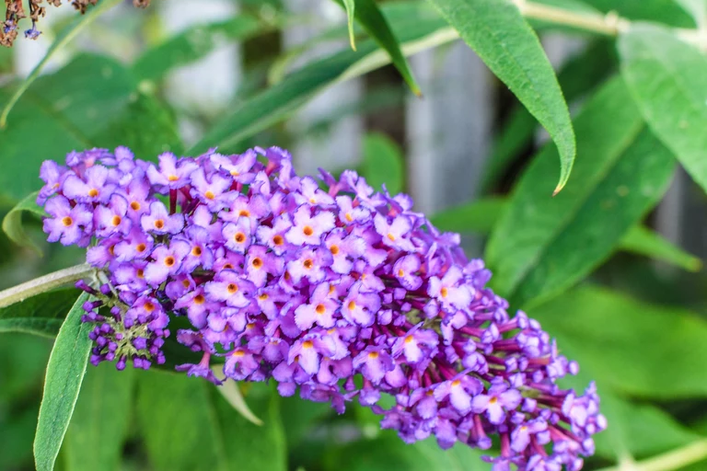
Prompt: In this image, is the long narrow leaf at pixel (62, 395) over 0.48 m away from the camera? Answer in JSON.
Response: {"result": false}

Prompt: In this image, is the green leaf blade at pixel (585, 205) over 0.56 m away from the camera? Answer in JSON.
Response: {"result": false}

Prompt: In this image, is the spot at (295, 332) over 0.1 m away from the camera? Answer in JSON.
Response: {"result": true}

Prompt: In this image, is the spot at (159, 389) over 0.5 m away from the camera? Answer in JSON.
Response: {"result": false}

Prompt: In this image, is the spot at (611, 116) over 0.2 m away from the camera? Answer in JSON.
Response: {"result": true}

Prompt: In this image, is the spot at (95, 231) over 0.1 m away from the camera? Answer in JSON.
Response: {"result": true}

